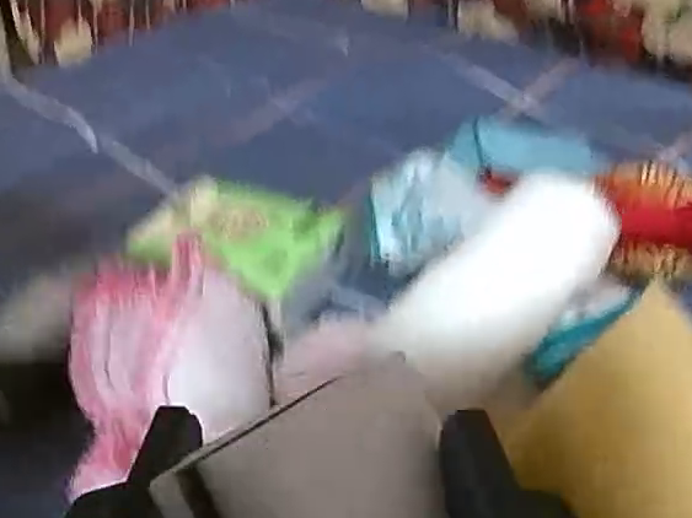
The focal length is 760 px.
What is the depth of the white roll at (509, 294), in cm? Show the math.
Physical size ≈ 3.2 cm
Opposite edges: (459, 244), (546, 331)
Apparent size = sqrt((546 - 459)^2 + (331 - 244)^2) = 123 px
Depth = focal length * physical size / apparent size = 760 * 3.2 / 123 = 19.8 cm
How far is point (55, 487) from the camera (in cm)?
20.7
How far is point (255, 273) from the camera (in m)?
0.250
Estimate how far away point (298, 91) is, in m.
0.424
